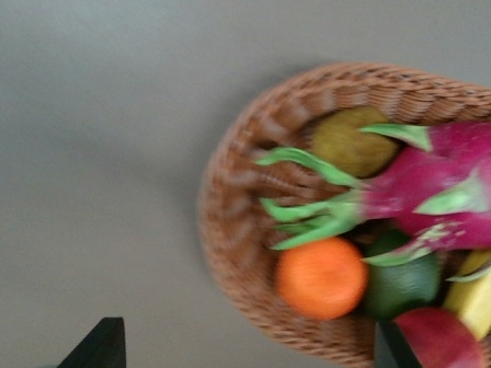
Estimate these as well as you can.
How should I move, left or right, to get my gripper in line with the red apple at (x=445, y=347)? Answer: right
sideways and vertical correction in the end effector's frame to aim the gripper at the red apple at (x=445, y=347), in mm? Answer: 127 mm to the right and 62 mm down
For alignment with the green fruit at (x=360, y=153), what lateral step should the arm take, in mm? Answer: 74 mm to the right
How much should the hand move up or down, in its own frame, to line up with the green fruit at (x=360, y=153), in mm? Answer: 72 mm up
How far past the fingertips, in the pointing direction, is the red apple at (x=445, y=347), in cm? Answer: approximately 12.5 cm
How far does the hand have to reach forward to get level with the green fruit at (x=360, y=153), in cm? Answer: approximately 17.0 cm
